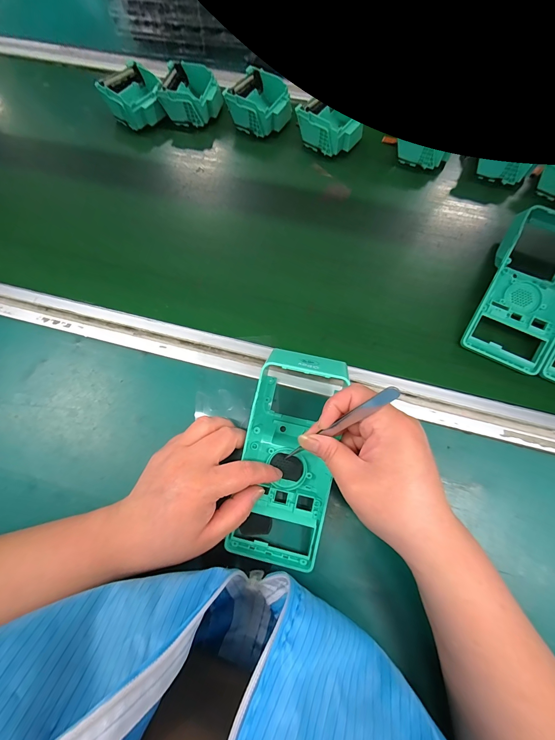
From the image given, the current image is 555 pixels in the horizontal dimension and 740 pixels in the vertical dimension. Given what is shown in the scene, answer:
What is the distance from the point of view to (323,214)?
39.4cm

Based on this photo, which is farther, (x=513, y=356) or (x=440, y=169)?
(x=440, y=169)

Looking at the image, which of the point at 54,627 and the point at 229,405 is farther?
the point at 229,405

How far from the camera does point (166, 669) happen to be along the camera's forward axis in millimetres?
158

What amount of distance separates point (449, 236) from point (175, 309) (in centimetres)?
35.8

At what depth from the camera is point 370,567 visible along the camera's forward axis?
0.268m

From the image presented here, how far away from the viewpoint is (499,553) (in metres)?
0.266

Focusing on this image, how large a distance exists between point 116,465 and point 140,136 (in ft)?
1.554

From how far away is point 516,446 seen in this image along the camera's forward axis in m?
0.294

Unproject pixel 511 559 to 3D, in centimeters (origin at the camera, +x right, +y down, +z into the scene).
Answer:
(20.7, 16.7, 26.5)

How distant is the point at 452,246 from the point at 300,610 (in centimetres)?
41.8

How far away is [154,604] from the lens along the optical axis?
0.192 meters

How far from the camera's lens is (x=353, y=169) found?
419mm

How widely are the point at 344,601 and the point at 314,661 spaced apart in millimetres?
113

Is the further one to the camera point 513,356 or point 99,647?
point 513,356

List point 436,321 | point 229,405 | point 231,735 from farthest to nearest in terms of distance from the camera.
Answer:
1. point 436,321
2. point 229,405
3. point 231,735

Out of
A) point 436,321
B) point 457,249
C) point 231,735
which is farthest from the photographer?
point 457,249

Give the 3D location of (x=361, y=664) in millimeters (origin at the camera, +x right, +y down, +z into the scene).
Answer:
(51, 180, 183)

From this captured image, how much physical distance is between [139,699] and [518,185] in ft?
2.054

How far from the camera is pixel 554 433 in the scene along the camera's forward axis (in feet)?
0.977

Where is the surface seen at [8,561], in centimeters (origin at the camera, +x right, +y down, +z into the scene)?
(-20.2, 14.3, 22.5)

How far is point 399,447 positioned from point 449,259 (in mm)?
291

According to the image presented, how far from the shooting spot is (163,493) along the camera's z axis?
22.7cm
